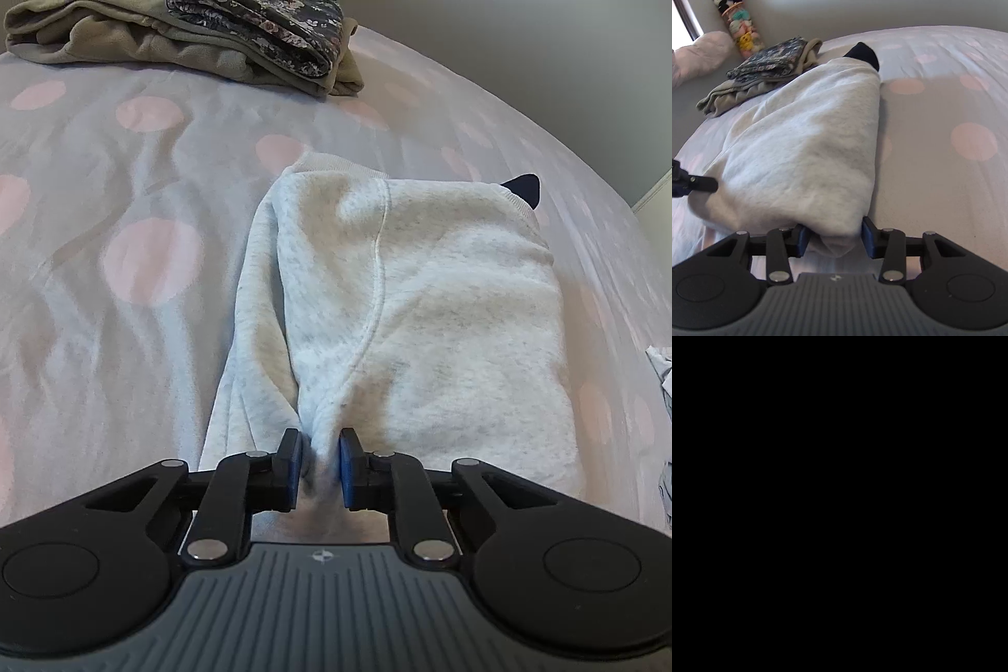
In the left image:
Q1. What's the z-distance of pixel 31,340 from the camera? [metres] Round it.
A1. 0.17 metres

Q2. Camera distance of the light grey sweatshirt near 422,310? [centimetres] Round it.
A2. 18 centimetres

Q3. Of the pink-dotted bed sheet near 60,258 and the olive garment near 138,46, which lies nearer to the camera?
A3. The pink-dotted bed sheet

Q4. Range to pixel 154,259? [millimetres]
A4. 226 millimetres

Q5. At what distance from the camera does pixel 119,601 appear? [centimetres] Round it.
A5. 4 centimetres

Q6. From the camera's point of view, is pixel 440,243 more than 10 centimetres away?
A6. Yes

